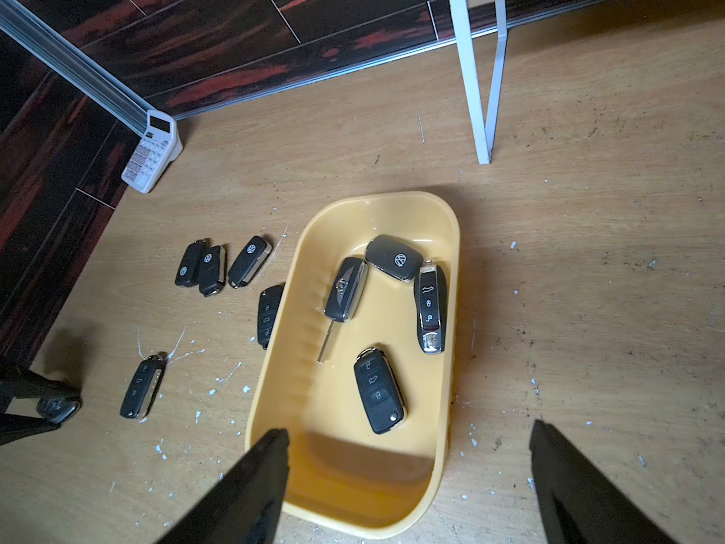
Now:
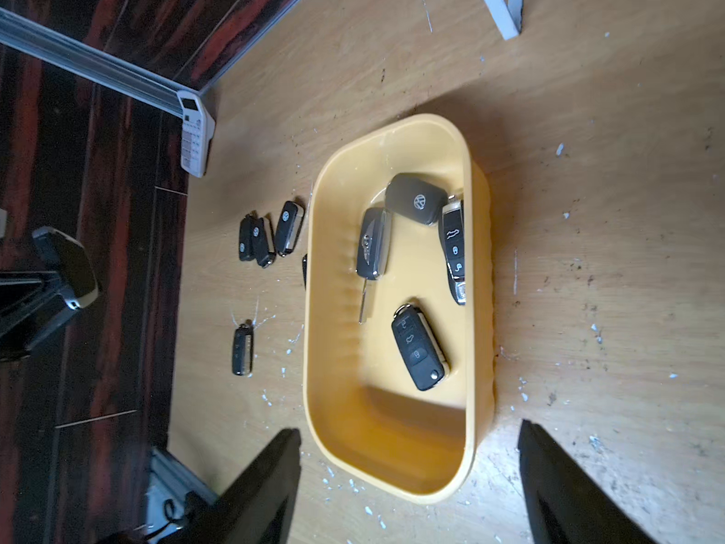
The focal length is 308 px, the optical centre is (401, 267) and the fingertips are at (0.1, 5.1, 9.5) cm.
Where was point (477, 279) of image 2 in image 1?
[454, 329]
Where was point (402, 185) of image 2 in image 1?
[385, 243]
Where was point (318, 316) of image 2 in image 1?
[280, 347]
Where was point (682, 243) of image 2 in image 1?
[592, 323]
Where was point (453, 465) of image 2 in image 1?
[412, 500]
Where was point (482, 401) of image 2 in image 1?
[446, 434]
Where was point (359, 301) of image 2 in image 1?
[321, 341]
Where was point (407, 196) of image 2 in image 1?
[389, 253]
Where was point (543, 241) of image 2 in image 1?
[497, 309]
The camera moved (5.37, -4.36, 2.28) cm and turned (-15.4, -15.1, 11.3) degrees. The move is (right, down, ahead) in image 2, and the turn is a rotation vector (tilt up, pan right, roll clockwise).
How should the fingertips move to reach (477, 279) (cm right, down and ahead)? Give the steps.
Match in image 1: (454, 329)
Lens distortion: small
With the camera's turn undone = (454, 329) rotated by (15.4, 15.1, -11.3) degrees = (546, 226)
Parallax in x = 546 - 477 = 69 px
Pixels from centre = 546 - 401 = 145 px
Depth = (focal length * move right - pixels from centre * move ahead) / parallax = (308 * 5.37 - 145 * 2.28) / 69 = (1653.96 - 330.6) / 69 = 1323.36 / 69 = 19.2 cm
Right of the camera = (x - centre x) * depth / focal length = (477 - 401) * 19.2 / 308 = 4.7 cm
Down from the camera = (y - centre y) * depth / focal length = (279 - 267) * 19.2 / 308 = 0.7 cm
Offset = (right, down, depth) - fingertips = (4.7, 0.7, 19.2) - (0.1, 5.1, 9.5) = (4.6, -4.4, 9.7) cm
Between the fingers? no
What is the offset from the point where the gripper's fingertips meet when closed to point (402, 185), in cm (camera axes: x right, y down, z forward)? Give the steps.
Match in image 1: (385, 243)
Lens distortion: small
With the camera's turn undone = (385, 243) rotated by (15.4, 15.1, -11.3) degrees = (455, 150)
Parallax in x = 455 - 402 = 53 px
Pixels from centre = 455 - 401 = 54 px
Depth = (focal length * move right - pixels from centre * move ahead) / parallax = (308 * 5.37 - 54 * 2.28) / 53 = (1653.96 - 123.12) / 53 = 1530.84 / 53 = 28.9 cm
Right of the camera ≈ 0.0 cm
Down from the camera ≈ -7.2 cm
Offset = (right, down, depth) - fingertips = (0.0, -7.2, 28.9) - (0.1, 5.1, 9.5) = (-0.1, -12.3, 19.4) cm
Between the fingers? no
